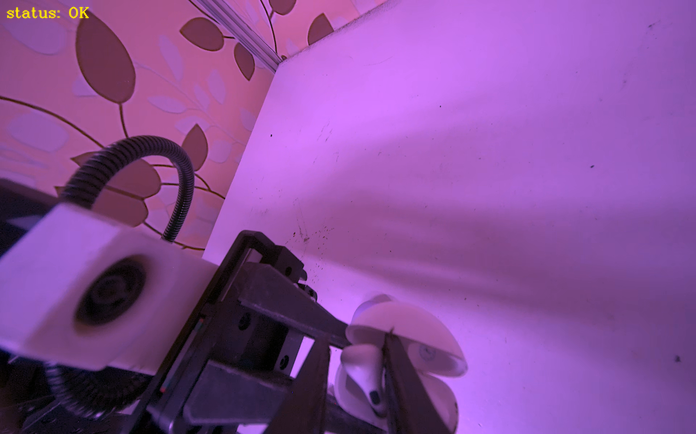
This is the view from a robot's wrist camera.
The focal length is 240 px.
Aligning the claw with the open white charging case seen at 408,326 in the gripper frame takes 2 centimetres to the right and 1 centimetre up.
